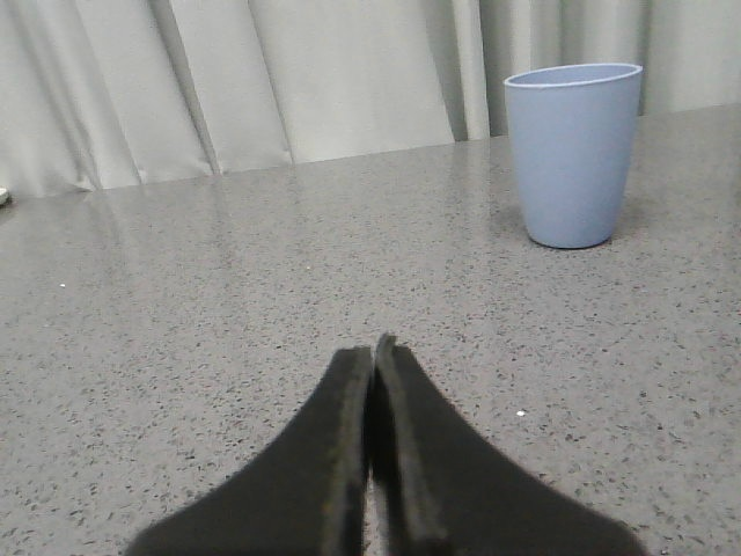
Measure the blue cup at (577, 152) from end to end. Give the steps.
Real span ≈ 12.1 cm
Edge pixels: (572, 64), (584, 248)
Apparent span = √((584 − 572)² + (248 − 64)²) = 184 px
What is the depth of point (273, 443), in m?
0.08
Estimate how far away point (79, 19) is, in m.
0.61
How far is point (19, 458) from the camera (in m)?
0.25
